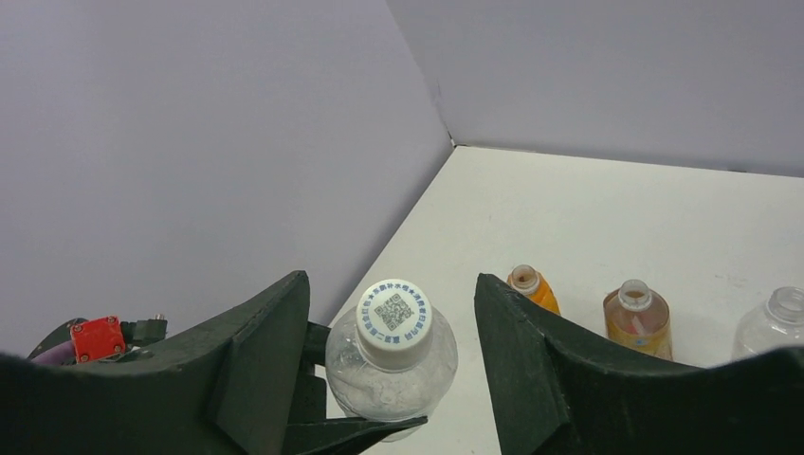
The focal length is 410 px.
Would a small move of the gripper to the camera's left take it farther from the small pale bottle at (634, 305)?

yes

If the orange bottle at (526, 280) were pushed to the left in the image, would it end up nearer the photo's centre?

yes

If a sideways scanning beam hits the white cap at (394, 310) after the small pale bottle at (634, 305), is it travelling toward the left or right?

left

To move the view from the white cap at (394, 310) over to the orange bottle at (526, 280), should the frame pan right or left?

right

